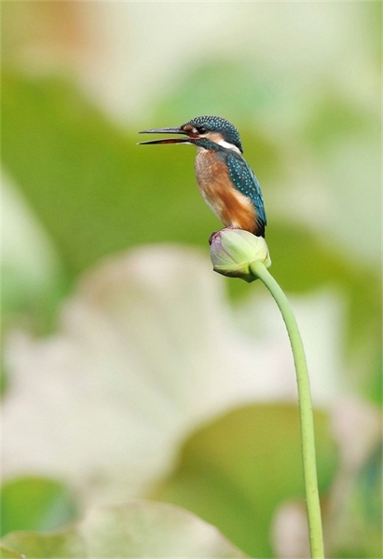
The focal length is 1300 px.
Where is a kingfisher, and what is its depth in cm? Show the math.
Pixel: (221, 171)
Edge pixels: (189, 120), (263, 236)
Apparent size = √((263 - 189)² + (236 - 120)²) = 138 px
Real size ≈ 10.7 cm
Depth = focal length · real size / apparent size = 1300 · 10.7 / 138 = 100.8 cm
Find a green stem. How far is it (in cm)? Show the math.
Pixel: (303, 412)
Edge pixels: (258, 261), (322, 557)
Apparent size = √((322 - 258)² + (557 - 261)²) = 303 px
Real size ≈ 21.5 cm
Depth = focal length · real size / apparent size = 1300 · 21.5 / 303 = 92.2 cm
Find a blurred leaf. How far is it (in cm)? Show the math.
Pixel: (248, 471)
Edge pixels: (186, 507), (326, 421)
Apparent size = √((326 - 186)² + (507 - 421)²) = 164 px
Real size ≈ 25.1 cm
Depth = focal length · real size / apparent size = 1300 · 25.1 / 164 = 199.0 cm
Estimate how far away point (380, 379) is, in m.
2.542
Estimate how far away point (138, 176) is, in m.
2.377
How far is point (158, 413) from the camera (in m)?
2.192
